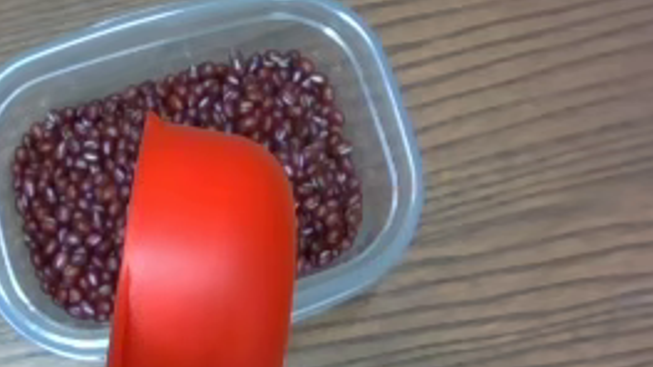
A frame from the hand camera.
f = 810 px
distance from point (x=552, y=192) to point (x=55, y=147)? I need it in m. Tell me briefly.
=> approx 0.215 metres
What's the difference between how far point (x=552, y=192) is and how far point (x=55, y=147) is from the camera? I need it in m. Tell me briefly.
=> Around 0.075 metres deeper.
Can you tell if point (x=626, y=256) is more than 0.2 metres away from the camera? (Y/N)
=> Y
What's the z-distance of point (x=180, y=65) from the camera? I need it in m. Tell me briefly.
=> Roughly 0.316 metres from the viewpoint.
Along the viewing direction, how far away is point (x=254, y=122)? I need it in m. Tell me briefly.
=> Its depth is about 0.322 metres.
